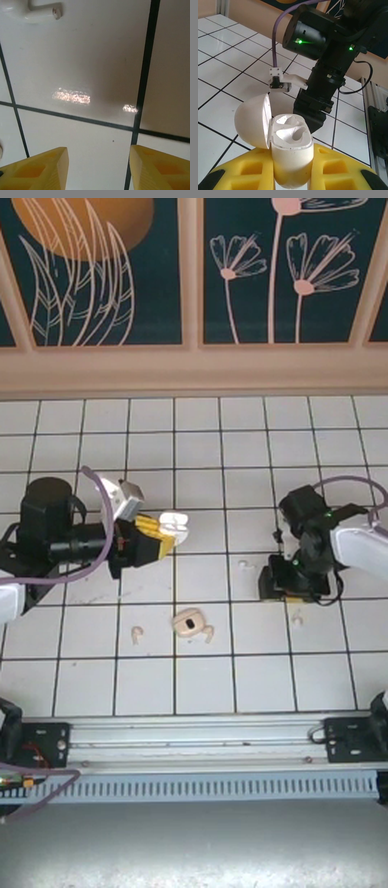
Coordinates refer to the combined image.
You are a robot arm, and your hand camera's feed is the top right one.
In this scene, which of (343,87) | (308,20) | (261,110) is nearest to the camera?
(261,110)

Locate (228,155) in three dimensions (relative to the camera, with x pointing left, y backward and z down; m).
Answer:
(0.115, -0.273, 0.108)

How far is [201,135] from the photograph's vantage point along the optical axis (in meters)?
0.281

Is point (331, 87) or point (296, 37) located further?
point (331, 87)

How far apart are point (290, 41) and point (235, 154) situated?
0.217 m

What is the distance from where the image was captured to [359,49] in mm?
256

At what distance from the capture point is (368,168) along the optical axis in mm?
65

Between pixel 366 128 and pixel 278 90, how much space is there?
319 mm

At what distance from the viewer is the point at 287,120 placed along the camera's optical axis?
0.314 feet

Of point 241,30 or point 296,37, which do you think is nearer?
point 296,37

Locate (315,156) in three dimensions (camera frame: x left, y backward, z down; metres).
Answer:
(-0.011, -0.074, 0.029)

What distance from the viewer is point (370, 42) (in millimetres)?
229

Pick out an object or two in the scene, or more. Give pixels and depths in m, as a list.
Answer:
- white charging case (291, 152): 0.066 m
- lid (252, 124): 0.068 m

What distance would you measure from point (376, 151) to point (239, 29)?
656 millimetres

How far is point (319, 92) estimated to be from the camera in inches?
11.10

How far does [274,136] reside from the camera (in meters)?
0.074

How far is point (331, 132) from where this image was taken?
40.5cm

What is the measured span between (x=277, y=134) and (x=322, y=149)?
0.98 inches
